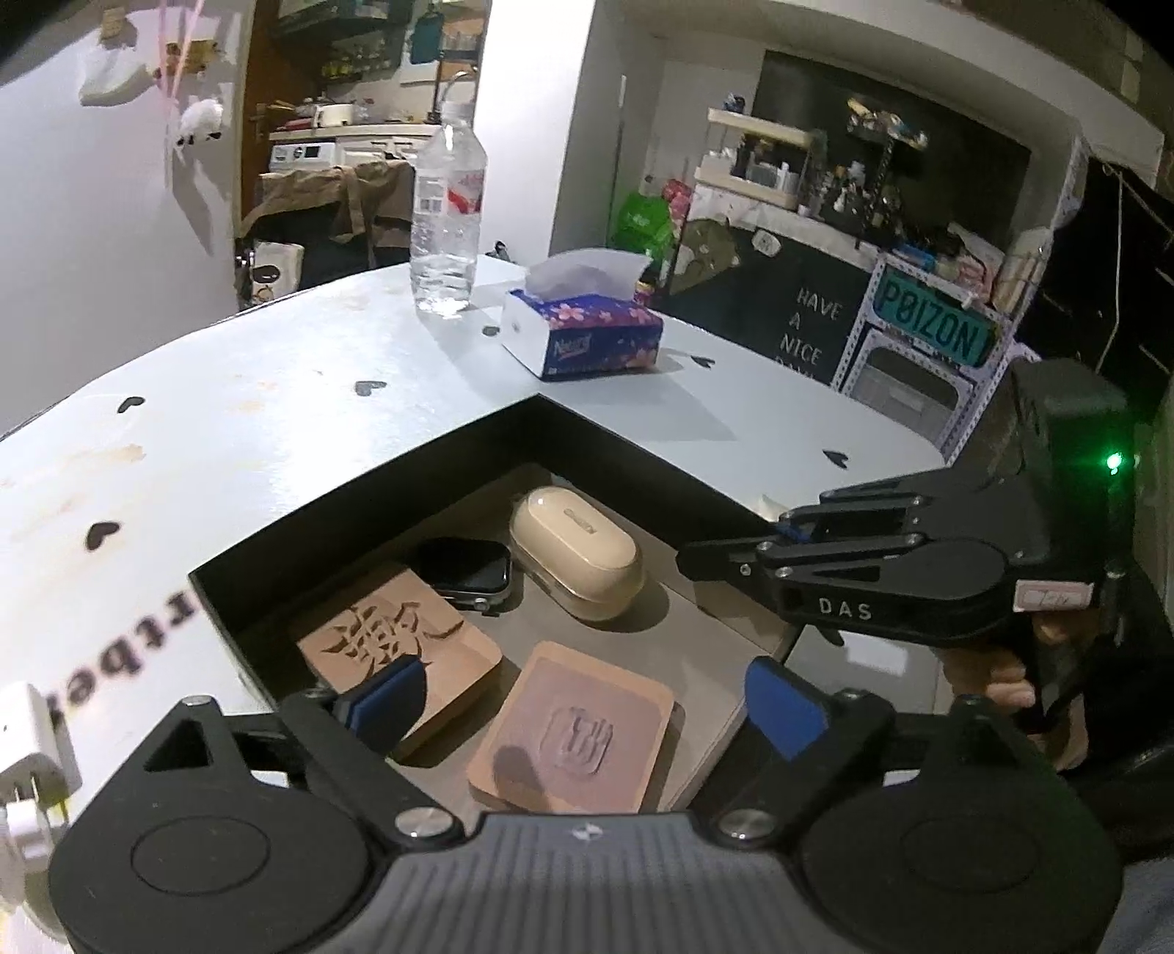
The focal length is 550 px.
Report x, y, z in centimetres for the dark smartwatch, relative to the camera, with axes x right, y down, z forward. [-5.7, 1.8, 25.4]
